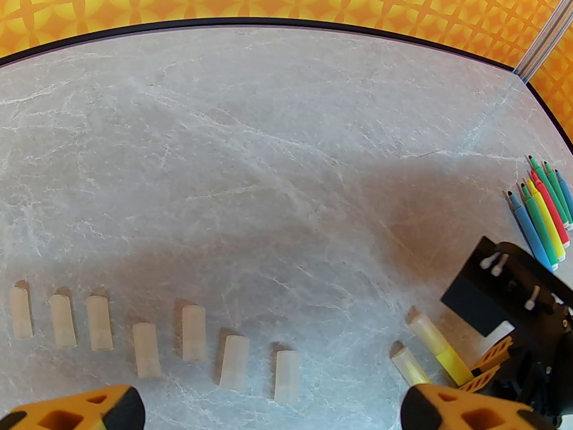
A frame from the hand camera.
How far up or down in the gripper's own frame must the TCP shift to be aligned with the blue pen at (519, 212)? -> down: 1.8 inches
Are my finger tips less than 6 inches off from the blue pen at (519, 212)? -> no
